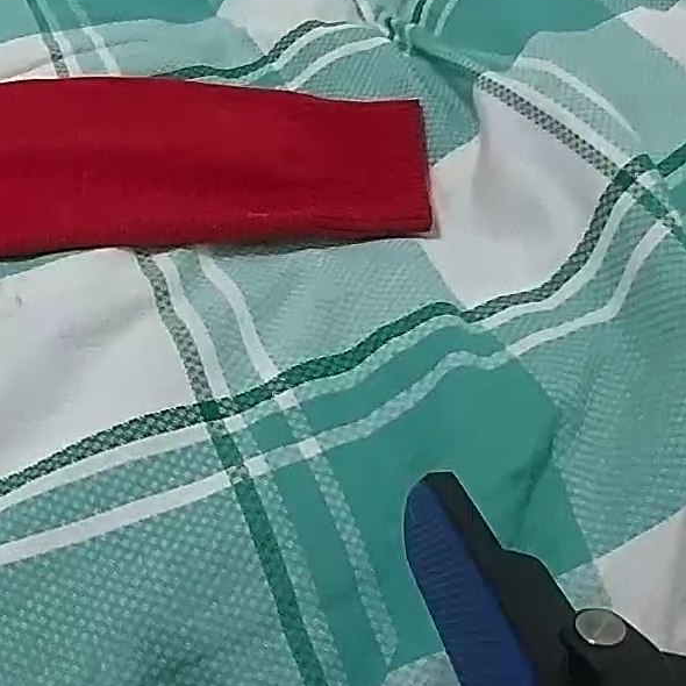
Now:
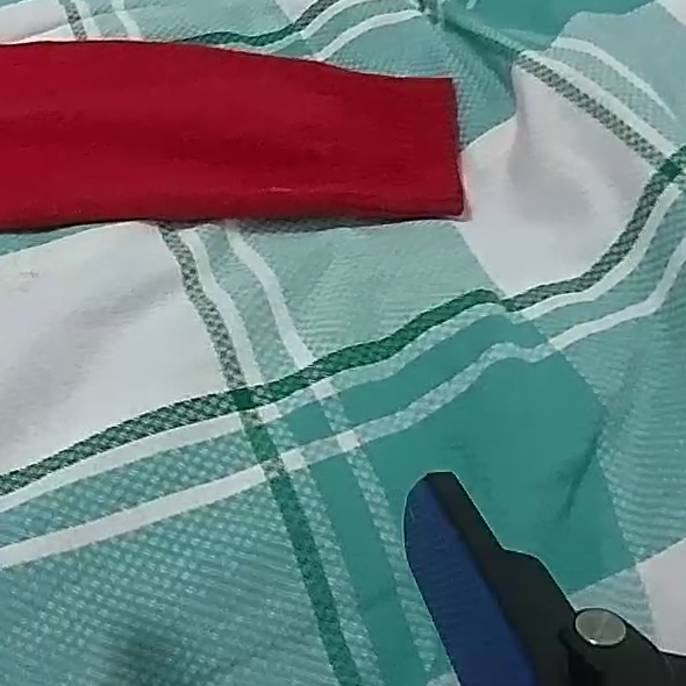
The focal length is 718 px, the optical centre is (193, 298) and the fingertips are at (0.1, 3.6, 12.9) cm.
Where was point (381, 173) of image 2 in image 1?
[349, 195]
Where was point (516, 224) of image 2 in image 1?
[480, 239]
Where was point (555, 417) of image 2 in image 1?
[511, 421]
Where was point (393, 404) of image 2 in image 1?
[355, 412]
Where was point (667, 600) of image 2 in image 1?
[628, 595]
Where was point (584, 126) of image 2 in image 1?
[543, 142]
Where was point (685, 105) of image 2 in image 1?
[645, 116]
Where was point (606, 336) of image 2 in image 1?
[563, 342]
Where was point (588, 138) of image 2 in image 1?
[548, 154]
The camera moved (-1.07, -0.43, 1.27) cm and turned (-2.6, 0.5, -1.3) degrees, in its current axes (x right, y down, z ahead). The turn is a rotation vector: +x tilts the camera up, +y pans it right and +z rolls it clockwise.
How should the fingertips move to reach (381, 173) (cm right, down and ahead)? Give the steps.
In image 1: (349, 195)
Lens distortion: too large to triangulate
Depth by eye ≈ 24.6 cm
Right of the camera ≈ 6.7 cm
Down from the camera ≈ -4.4 cm
From the fingertips = (right, down, depth) - fingertips = (6.7, -4.4, 24.6) - (0.1, 3.6, 12.9) = (6.6, -8.0, 11.7) cm
Between the fingers? no
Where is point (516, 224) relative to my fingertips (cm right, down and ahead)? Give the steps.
In image 1: (480, 239)
Lens distortion: too large to triangulate
Depth by eye ≈ 22.6 cm
Right of the camera ≈ 11.0 cm
Down from the camera ≈ -2.5 cm
From the fingertips = (right, down, depth) - fingertips = (11.0, -2.5, 22.6) - (0.1, 3.6, 12.9) = (10.9, -6.1, 9.7) cm
Between the fingers? no
